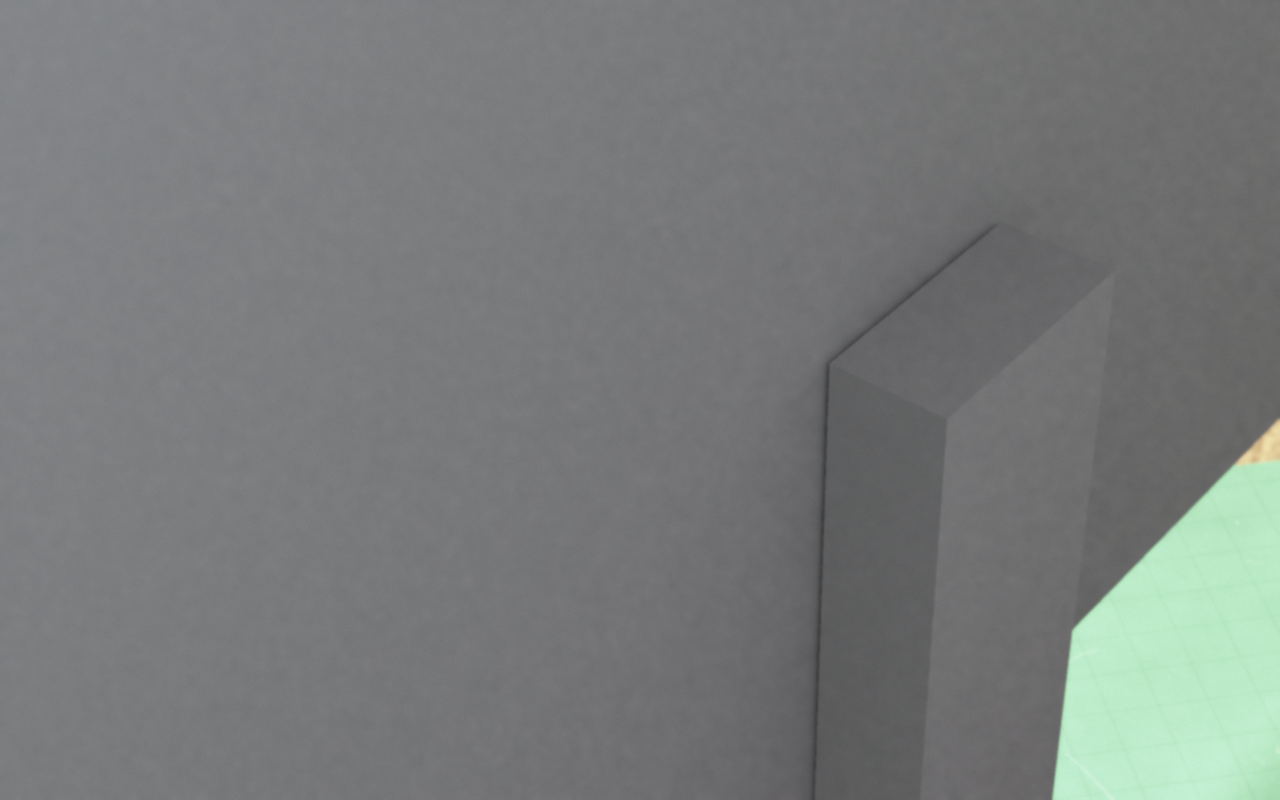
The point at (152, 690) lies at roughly 34.5 cm from the camera.
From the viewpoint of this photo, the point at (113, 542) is 32.7 cm away.
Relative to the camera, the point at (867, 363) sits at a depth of 45.8 cm.
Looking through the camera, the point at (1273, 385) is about 65.9 cm away.
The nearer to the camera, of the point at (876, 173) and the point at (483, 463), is the point at (483, 463).
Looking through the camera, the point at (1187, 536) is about 83.8 cm away.
